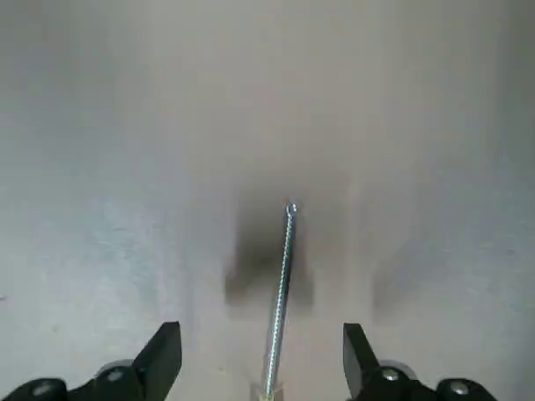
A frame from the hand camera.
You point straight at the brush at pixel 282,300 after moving 0.3 inches to the right and 0.3 inches up.
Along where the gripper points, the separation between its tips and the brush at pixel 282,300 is 0.9 inches.
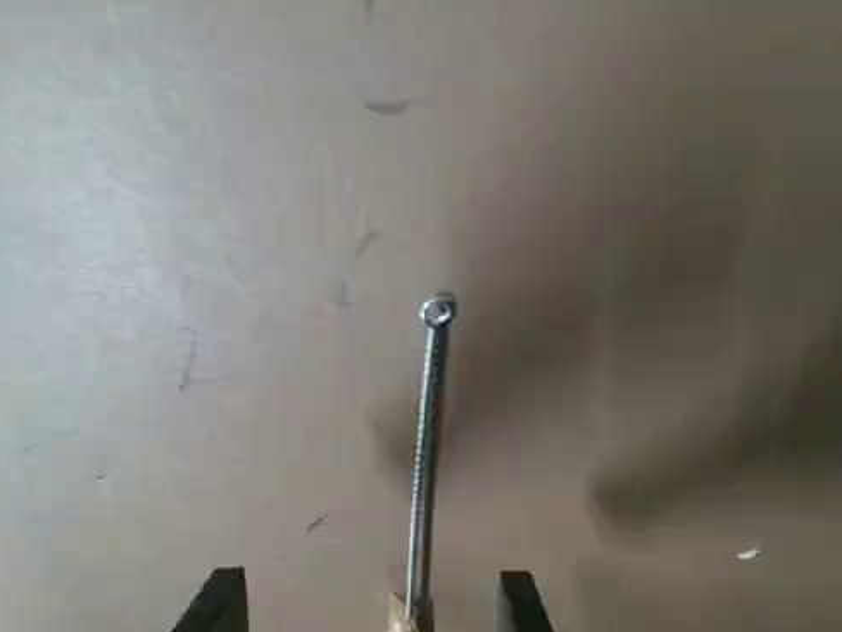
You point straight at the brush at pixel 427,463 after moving 0.5 inches to the right and 1.1 inches up.
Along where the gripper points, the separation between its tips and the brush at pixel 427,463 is 0.6 inches.
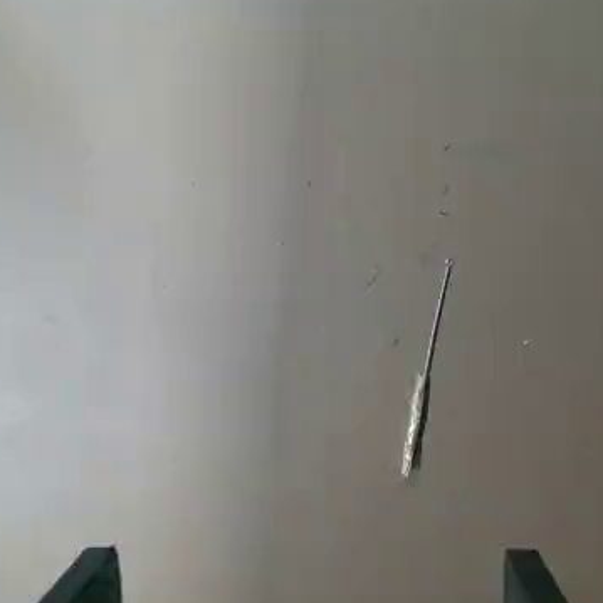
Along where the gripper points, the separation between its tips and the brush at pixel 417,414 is 16.6 inches.
